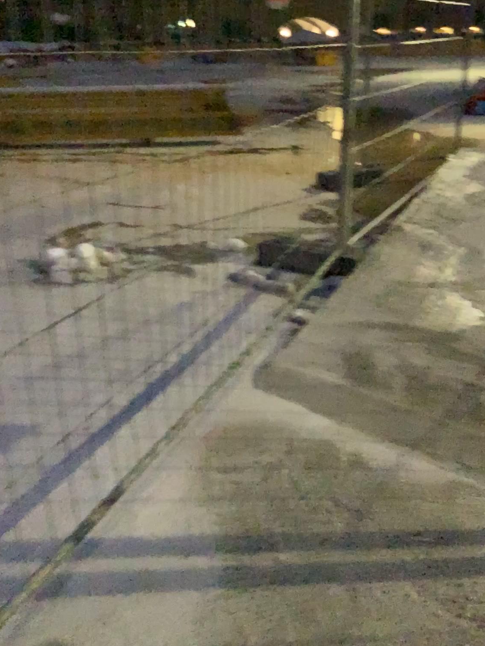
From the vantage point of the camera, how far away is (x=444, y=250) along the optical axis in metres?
4.29

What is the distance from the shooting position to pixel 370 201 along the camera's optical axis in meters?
4.91

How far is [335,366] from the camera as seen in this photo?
303 centimetres

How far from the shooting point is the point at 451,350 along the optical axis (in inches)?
123

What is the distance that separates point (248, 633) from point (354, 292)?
2318 mm

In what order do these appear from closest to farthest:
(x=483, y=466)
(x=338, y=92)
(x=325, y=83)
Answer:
1. (x=483, y=466)
2. (x=325, y=83)
3. (x=338, y=92)

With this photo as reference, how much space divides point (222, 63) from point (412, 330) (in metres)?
1.61

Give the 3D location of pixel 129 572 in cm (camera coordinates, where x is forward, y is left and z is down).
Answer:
(191, 31, 68)

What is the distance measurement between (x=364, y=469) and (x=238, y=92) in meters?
1.43

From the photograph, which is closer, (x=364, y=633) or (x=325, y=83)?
(x=364, y=633)

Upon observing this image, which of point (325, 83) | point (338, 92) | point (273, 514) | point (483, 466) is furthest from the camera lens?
point (338, 92)

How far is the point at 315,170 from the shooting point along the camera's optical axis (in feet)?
11.7

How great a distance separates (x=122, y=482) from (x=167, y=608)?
0.57 m

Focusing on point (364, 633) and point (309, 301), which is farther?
point (309, 301)

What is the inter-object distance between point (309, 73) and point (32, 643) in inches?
105

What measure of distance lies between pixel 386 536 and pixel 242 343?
53.9 inches

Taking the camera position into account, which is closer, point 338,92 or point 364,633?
point 364,633

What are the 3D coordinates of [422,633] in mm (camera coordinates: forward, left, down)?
(1742, -442, 763)

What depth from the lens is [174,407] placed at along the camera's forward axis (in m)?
2.76

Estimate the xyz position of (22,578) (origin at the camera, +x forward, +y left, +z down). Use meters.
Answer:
(1.87, 0.59, 0.69)

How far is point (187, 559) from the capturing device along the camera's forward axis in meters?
1.97

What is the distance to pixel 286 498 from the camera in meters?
2.23

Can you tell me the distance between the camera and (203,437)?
8.41 ft
